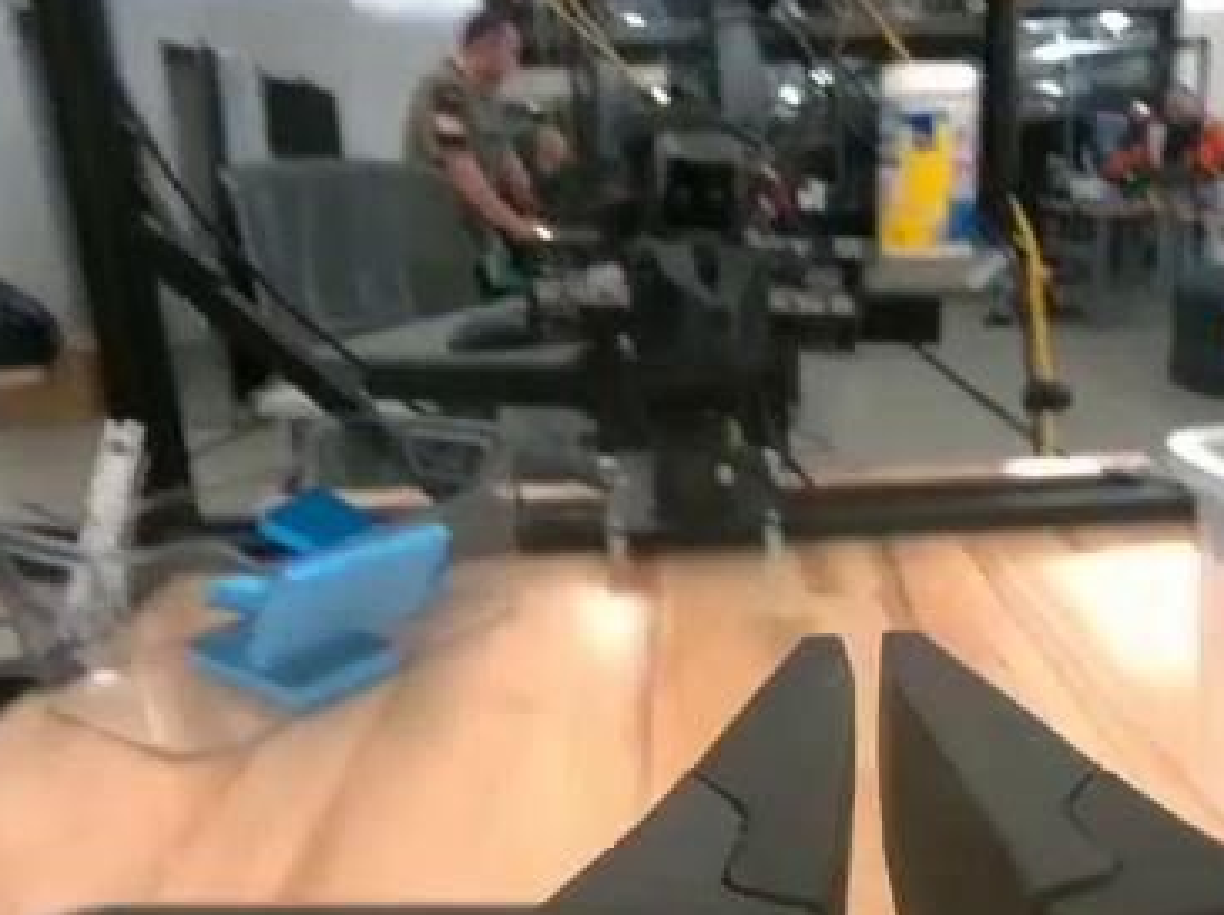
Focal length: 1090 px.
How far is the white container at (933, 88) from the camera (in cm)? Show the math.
Physical size ≈ 10.0 cm
Opposite edges: (883, 160), (974, 160)
Apparent size = 974 − 883 = 91 px
Depth = focal length × physical size / apparent size = 1090 × 10.0 / 91 = 119.8 cm
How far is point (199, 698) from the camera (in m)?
0.558
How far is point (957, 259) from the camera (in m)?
1.213
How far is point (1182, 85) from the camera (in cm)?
559.9
